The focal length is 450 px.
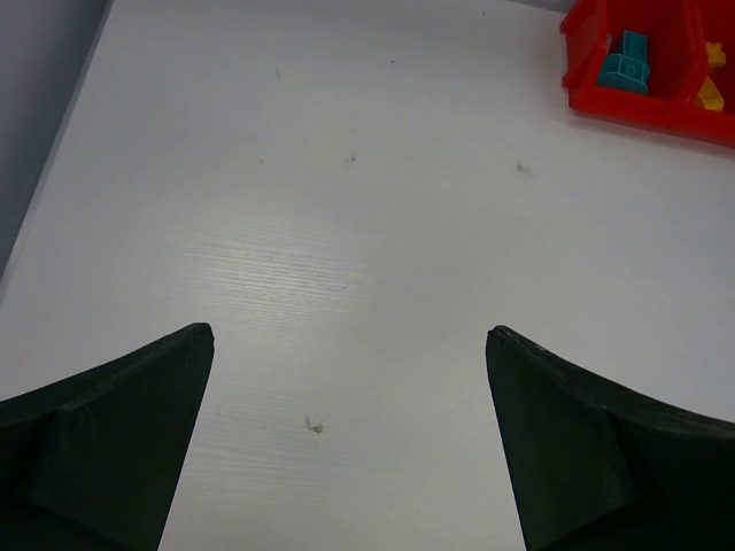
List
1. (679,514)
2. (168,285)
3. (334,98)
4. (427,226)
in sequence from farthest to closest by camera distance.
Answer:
1. (334,98)
2. (427,226)
3. (168,285)
4. (679,514)

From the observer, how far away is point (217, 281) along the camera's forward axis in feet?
1.368

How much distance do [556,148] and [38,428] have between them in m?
0.558

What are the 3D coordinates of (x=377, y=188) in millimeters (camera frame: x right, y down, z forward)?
(15, -98, 471)

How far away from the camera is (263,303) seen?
417mm

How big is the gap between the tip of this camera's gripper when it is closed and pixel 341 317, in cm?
27.4

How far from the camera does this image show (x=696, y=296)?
485mm

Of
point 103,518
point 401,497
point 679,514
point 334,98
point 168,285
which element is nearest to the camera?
point 679,514

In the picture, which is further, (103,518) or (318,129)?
(318,129)

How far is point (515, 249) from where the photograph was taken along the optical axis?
47.2 cm

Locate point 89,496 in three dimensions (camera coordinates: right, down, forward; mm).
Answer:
(-52, 41, 84)

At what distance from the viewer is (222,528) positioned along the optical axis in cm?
35.6

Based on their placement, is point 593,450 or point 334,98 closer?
point 593,450

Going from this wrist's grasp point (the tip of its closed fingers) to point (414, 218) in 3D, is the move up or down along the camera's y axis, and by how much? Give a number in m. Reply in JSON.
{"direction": "up", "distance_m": 0.083}

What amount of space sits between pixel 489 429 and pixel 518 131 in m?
0.337

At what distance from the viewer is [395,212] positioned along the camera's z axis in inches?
18.31

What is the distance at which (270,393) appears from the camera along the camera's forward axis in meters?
0.393

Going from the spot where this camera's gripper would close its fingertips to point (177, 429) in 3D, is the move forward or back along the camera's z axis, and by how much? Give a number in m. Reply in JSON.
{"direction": "back", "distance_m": 0.027}

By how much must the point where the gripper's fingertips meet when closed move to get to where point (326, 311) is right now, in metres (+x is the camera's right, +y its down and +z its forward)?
(-0.029, 0.011, 0.273)

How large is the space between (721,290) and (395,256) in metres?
0.370

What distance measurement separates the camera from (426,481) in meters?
0.388

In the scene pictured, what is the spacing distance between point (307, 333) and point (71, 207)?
0.254 meters

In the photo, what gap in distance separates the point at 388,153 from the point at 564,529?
43.9 cm

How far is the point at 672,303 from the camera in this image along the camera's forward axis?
1.567 ft

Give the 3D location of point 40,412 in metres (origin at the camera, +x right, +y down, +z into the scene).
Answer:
(-0.055, 0.022, 0.075)

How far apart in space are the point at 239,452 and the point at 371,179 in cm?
29.2

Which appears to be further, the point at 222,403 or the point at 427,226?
the point at 427,226
